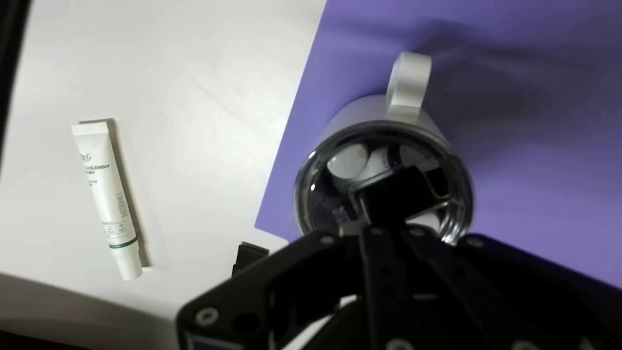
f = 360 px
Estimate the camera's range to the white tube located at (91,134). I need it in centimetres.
Depth: 29.1 cm.

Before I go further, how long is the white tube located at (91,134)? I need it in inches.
Probably 5.6 in.

